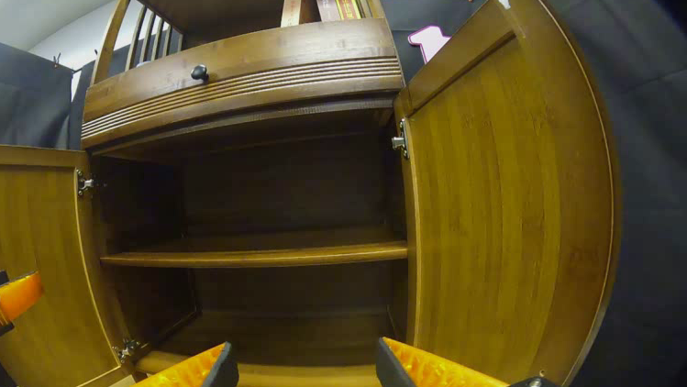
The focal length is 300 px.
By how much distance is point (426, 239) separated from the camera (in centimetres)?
33.1

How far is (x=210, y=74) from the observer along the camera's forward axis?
0.395 m

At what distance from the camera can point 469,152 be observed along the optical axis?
20.8cm

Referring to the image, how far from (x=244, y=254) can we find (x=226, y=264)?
40 millimetres

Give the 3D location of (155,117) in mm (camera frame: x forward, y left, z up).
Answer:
(390, 298, 147)

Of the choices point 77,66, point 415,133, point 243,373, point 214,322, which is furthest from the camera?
point 77,66

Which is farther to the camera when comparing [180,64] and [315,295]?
[315,295]

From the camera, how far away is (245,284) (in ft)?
2.568

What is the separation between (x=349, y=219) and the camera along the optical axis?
0.763m

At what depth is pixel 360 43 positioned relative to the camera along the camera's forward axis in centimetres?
38.8

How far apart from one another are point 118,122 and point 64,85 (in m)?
1.098

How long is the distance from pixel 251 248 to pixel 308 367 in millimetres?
306

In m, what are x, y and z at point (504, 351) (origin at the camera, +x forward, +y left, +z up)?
(0.147, -0.115, -0.115)

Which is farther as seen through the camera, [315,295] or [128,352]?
[315,295]

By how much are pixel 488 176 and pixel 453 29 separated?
106.2cm

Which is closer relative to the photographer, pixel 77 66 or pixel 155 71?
pixel 155 71

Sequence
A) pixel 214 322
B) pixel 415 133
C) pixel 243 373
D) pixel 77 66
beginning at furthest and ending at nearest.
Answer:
pixel 77 66 → pixel 214 322 → pixel 243 373 → pixel 415 133

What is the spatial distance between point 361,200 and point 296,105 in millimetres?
418

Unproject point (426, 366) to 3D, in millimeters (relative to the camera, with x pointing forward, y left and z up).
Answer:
(109, -42, -88)

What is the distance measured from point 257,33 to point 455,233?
17.22 inches

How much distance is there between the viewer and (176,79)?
395mm

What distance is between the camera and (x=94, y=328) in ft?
1.090

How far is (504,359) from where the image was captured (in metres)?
0.144
